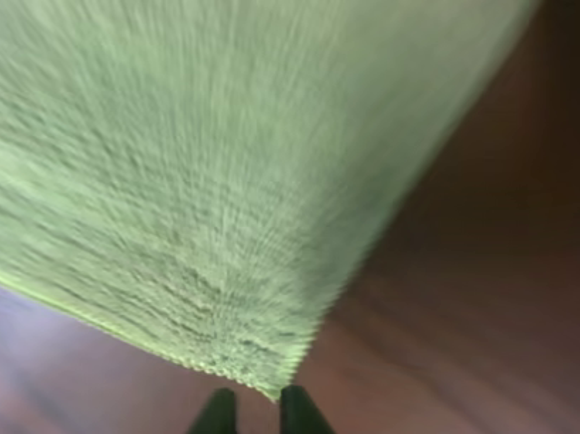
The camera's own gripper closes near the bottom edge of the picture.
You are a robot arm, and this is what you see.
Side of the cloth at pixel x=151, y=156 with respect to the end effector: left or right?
left
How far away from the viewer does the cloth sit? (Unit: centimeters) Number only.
11.9
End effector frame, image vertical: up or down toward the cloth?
up
